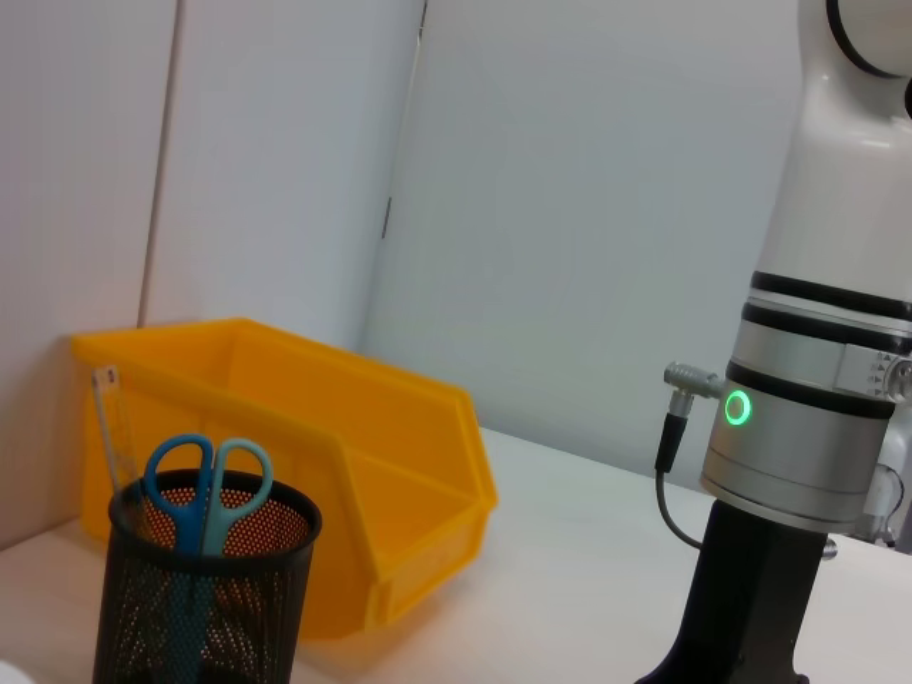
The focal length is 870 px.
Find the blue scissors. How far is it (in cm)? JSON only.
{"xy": [204, 520], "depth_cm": 37.4}
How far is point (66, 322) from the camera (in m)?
0.490
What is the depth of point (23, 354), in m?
0.465
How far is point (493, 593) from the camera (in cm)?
54.5
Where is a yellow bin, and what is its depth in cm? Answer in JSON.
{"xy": [378, 441], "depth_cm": 55.4}
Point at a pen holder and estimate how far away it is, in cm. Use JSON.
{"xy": [185, 619], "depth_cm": 32.0}
